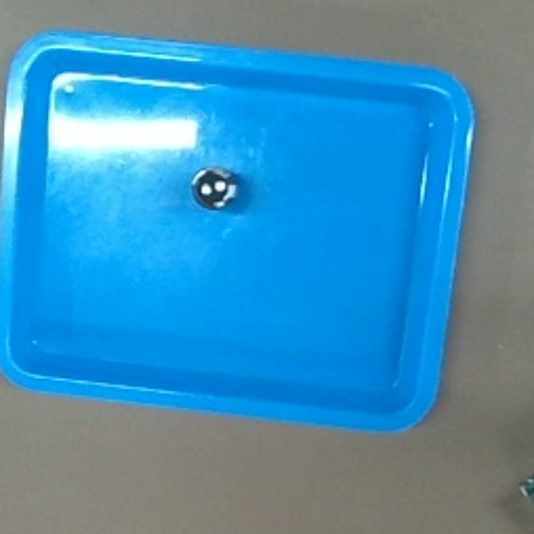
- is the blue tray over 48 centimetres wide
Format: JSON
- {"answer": false}
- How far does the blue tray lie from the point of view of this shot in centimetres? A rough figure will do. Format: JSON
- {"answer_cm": 62}
